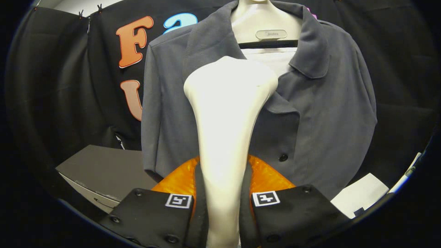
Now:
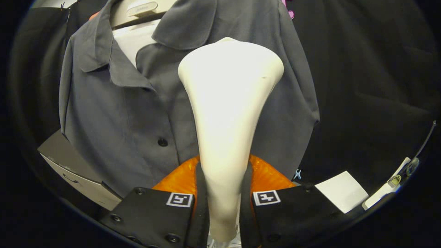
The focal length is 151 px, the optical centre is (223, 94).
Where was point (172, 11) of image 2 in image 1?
[305, 45]
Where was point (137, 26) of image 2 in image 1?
[264, 51]
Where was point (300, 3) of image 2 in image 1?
hidden
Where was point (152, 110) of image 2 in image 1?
[290, 129]
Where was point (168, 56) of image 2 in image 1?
[303, 83]
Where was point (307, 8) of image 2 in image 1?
hidden
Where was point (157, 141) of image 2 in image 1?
[282, 157]
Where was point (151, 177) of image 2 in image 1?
hidden
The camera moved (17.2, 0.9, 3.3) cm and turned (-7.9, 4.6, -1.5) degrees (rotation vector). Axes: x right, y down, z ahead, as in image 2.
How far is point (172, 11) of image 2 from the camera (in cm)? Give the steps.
Match in image 1: (305, 45)
Lens distortion: too large to triangulate
Depth by eye ≈ 15.1 cm
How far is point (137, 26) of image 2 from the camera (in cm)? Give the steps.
Match in image 1: (264, 51)
Lens distortion: too large to triangulate
Depth by eye ≈ 17.0 cm
